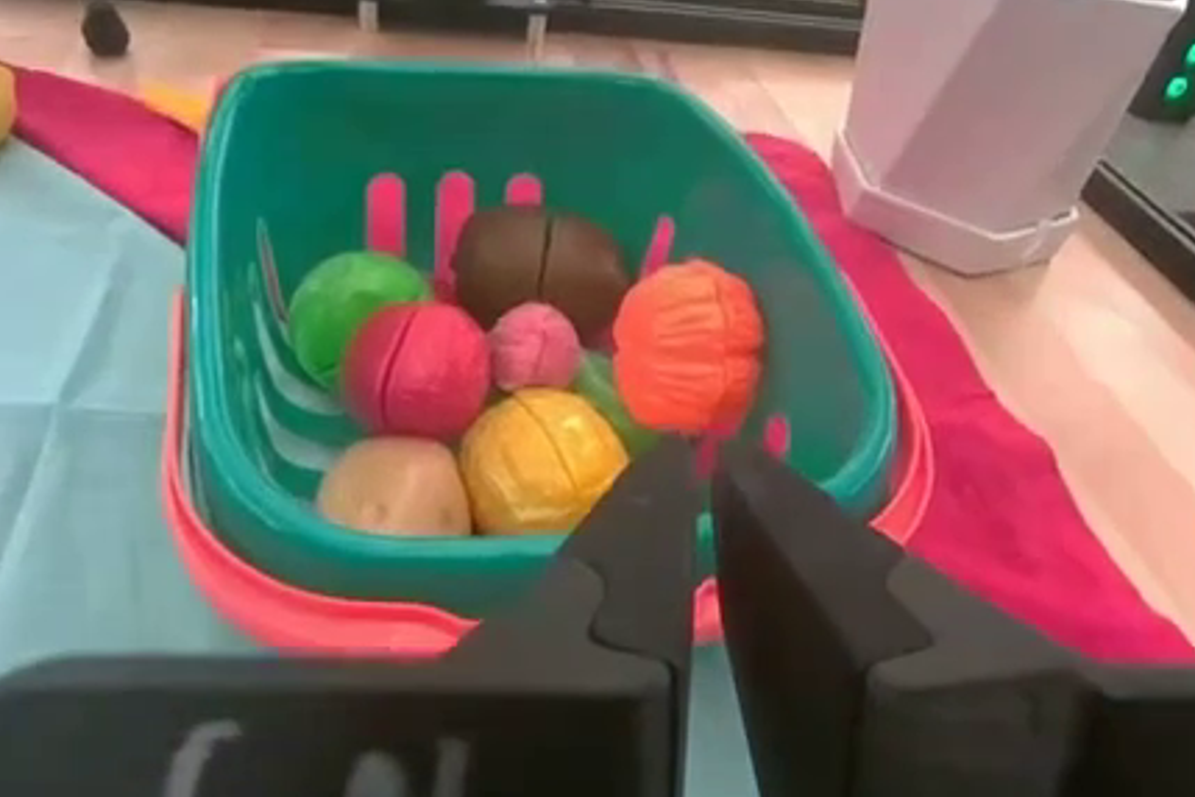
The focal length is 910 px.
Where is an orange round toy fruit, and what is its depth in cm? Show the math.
Pixel: (689, 316)
Endpoints: (616, 346), (761, 346)
Span in the image = 761 − 616 = 145 px
Actual span ≈ 4.3 cm
Distance from the camera = focal length × actual span / span in the image = 910 × 4.3 / 145 = 27.0 cm
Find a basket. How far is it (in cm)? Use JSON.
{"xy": [355, 160], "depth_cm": 33.2}
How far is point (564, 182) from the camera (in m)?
0.36
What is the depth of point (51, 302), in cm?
32.7
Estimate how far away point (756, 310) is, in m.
0.27
